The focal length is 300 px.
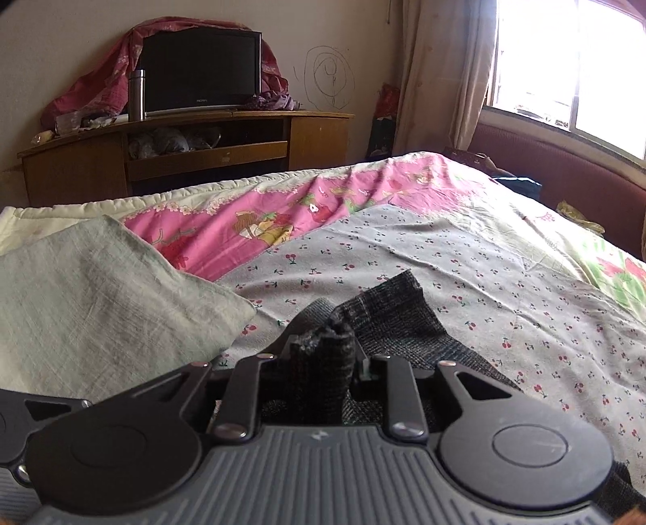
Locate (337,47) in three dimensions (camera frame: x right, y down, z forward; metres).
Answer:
(0.127, -1.469, 1.583)

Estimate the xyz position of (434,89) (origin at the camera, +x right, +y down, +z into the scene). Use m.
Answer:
(0.823, -1.285, 1.736)

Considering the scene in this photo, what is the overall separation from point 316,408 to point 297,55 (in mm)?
1886

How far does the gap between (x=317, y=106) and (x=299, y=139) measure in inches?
31.03

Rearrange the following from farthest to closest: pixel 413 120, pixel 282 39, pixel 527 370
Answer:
pixel 413 120, pixel 282 39, pixel 527 370

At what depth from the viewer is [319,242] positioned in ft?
1.276

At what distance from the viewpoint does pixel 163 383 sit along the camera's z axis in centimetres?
7.1

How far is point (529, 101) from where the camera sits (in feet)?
5.053

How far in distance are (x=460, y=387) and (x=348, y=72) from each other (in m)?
2.203

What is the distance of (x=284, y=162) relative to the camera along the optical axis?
1159mm

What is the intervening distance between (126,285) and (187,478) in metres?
0.214

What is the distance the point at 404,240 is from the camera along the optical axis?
1.383 ft

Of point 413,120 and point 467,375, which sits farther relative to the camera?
point 413,120

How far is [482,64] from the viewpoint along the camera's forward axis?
1440mm

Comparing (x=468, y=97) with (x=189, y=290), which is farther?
(x=468, y=97)

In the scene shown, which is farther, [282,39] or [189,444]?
[282,39]

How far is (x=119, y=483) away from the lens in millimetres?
35

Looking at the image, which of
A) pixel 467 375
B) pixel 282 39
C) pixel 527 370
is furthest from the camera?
pixel 282 39

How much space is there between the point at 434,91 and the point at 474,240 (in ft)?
6.080

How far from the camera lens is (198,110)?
1100 millimetres

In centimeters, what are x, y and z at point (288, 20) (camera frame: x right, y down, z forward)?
(-16.8, -142.5, 126.5)

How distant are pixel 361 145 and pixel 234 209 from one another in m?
1.976

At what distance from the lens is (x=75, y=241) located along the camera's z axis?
21.4cm
